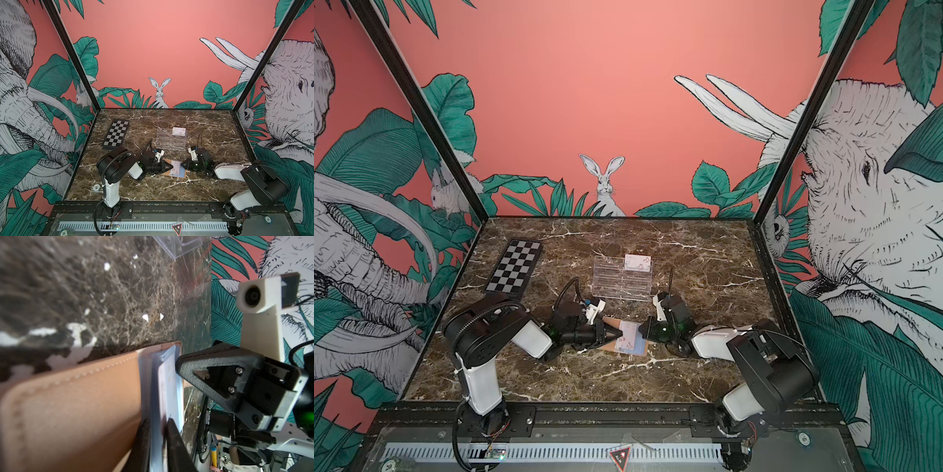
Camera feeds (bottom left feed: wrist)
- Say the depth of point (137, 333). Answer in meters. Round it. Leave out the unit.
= 0.09
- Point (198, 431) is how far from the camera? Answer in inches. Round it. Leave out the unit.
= 13
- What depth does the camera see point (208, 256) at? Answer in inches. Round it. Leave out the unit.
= 16
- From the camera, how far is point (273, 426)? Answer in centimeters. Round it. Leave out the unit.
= 13
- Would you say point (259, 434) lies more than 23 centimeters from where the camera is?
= yes
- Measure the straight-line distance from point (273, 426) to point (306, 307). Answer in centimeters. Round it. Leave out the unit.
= 57
